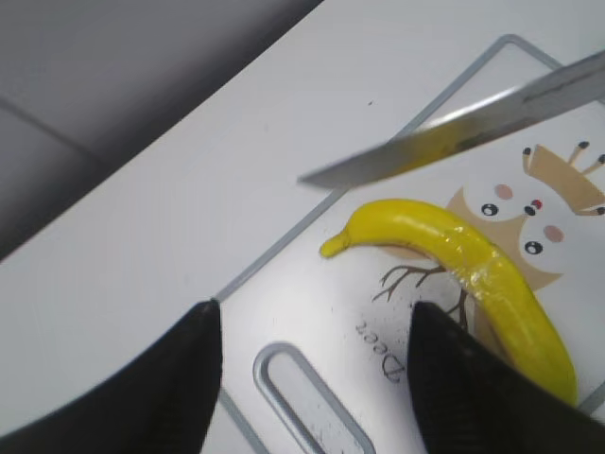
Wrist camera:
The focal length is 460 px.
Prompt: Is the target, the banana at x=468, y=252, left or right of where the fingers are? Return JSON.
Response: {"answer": "right"}

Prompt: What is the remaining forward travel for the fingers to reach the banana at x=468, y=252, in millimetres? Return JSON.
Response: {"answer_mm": 172}

